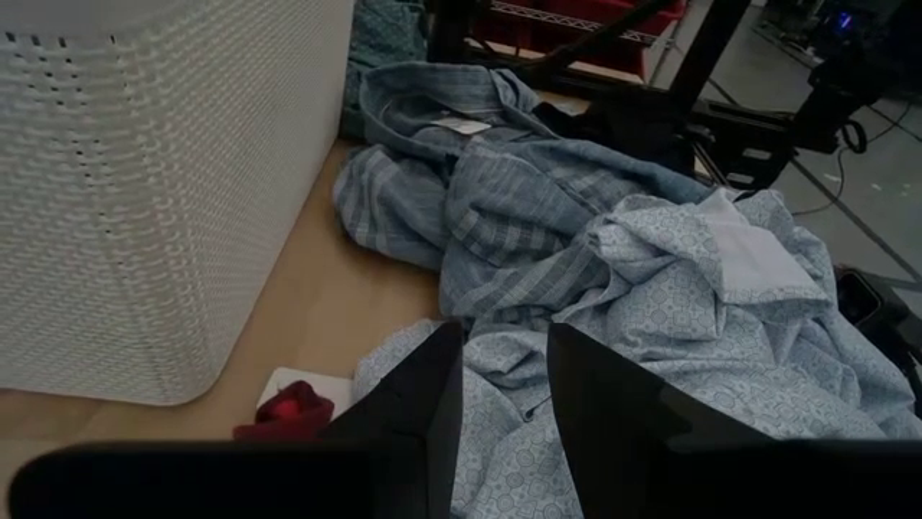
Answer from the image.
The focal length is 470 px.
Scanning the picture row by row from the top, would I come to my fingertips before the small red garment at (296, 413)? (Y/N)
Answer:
Y
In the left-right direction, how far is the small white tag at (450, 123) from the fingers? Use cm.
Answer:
2.4cm to the left
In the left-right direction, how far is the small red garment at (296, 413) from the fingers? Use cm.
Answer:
9.0cm to the left
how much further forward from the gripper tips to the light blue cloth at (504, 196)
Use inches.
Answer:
7.8in
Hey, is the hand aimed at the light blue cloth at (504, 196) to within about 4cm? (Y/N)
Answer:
Y
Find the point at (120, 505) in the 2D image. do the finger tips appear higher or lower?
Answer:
higher
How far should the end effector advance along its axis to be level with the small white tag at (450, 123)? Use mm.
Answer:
328mm
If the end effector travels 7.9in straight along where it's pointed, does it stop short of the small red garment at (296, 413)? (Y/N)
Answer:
N
